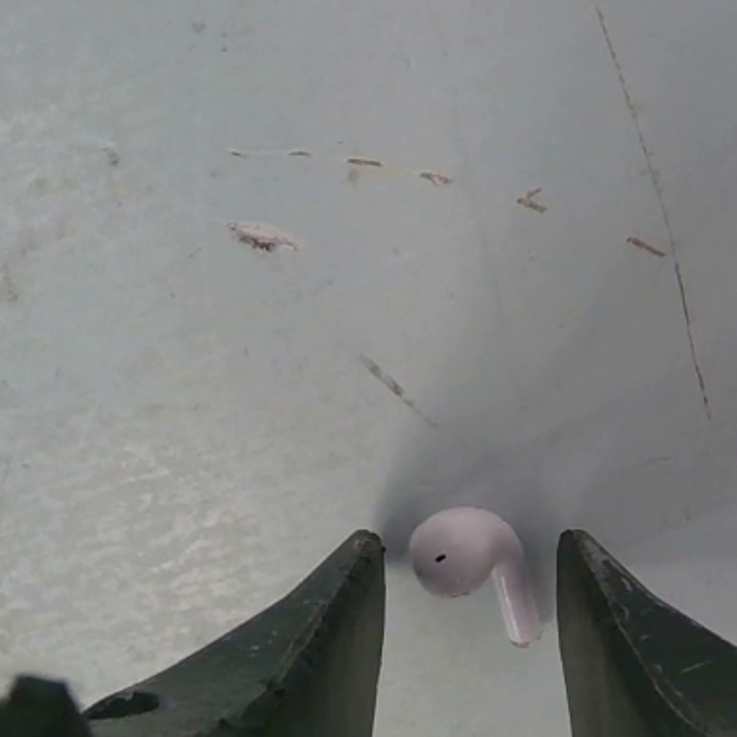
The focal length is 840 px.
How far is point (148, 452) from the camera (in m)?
0.146
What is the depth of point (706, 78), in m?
0.120
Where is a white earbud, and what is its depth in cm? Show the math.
Position in the image: (466, 545)
Opposite edges: (417, 526), (533, 596)
Apparent size = sqrt((533 - 417)^2 + (596 - 526)^2) = 135 px
Physical size ≈ 2.5 cm
Depth = focal length * physical size / apparent size = 840 * 2.5 / 135 = 15.6 cm
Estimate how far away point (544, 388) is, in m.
0.138
